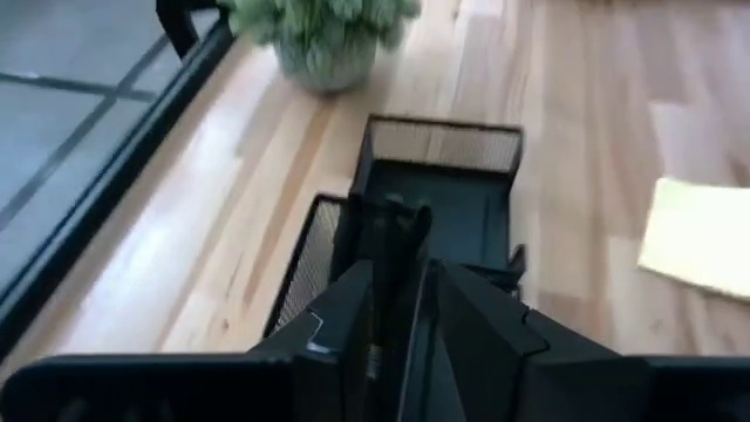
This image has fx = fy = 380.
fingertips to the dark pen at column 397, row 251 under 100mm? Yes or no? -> yes
